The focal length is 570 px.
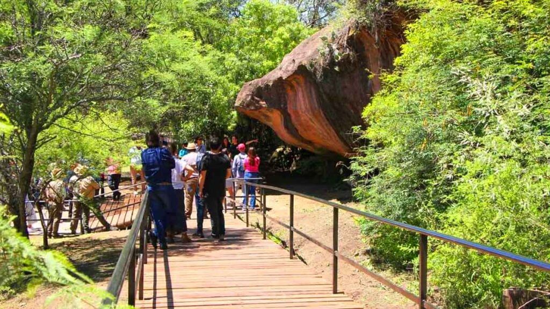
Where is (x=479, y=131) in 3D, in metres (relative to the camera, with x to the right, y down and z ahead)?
(2.58, -0.29, 7.23)

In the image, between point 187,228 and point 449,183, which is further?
point 187,228

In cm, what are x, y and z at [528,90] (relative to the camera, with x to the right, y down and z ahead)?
(298, -75, 674)

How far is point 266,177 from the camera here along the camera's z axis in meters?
24.3

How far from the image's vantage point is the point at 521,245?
571 centimetres

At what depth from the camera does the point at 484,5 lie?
823 cm

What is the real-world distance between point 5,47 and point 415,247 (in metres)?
7.18

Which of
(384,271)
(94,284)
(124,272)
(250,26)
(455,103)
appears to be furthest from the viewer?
(250,26)

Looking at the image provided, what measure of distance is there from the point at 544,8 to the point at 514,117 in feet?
6.37

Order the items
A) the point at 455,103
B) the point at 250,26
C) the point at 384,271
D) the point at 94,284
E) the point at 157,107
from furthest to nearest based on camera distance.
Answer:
the point at 250,26
the point at 157,107
the point at 384,271
the point at 455,103
the point at 94,284

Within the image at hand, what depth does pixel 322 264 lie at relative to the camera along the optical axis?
34.3 ft

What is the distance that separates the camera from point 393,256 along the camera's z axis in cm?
884

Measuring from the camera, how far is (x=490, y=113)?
21.9 feet

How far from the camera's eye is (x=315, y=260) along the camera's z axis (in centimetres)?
1071

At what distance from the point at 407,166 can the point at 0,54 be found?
661 centimetres

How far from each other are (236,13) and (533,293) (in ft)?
89.1

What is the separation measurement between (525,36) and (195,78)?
6.07 meters

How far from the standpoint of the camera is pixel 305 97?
16.4 m

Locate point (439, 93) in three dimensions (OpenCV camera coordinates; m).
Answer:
(2.21, -0.83, 7.70)

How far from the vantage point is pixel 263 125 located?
25.7 meters

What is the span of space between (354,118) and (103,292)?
47.1 ft

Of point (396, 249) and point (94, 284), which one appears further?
point (396, 249)

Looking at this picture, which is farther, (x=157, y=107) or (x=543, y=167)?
(x=157, y=107)
